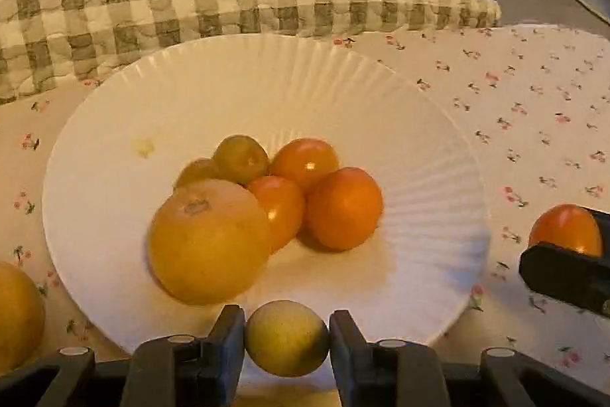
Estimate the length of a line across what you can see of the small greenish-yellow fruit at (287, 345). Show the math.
Actual size ≈ 2.1 cm
Endpoints: (287, 301), (287, 378)
Apparent size = 378 - 301 = 77 px
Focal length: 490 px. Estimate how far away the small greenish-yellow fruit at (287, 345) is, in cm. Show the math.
Distance = focal length * actual size / apparent size = 490 * 2.1 / 77 = 13.4 cm
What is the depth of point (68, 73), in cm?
30.5
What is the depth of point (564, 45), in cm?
44.2
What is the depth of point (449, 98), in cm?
35.4
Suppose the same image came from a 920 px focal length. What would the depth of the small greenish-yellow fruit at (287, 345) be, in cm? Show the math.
Distance = focal length * actual size / apparent size = 920 * 2.1 / 77 = 25.1 cm
